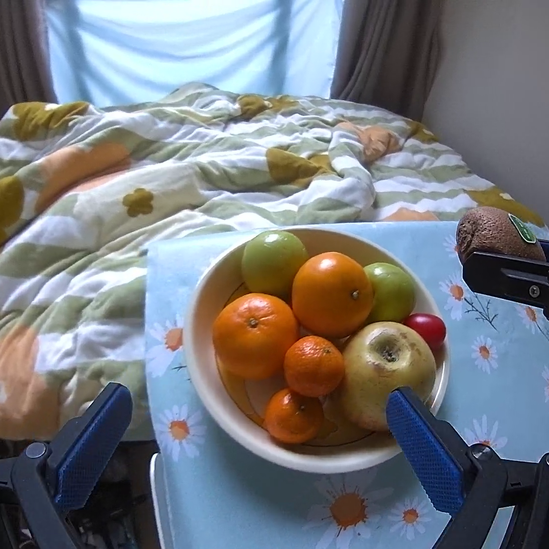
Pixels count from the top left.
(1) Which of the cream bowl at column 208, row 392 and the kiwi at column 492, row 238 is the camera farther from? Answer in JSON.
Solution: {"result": "cream bowl"}
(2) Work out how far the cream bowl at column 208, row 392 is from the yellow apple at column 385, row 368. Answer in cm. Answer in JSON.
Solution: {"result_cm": 10.6}
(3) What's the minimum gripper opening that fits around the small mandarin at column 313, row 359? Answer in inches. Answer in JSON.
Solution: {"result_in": 1.4}
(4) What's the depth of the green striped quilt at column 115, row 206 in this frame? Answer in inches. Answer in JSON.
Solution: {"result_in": 21.4}
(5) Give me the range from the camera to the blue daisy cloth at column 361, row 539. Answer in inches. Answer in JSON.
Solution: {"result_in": 6.0}
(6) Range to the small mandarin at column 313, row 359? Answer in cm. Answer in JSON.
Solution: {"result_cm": 16.5}
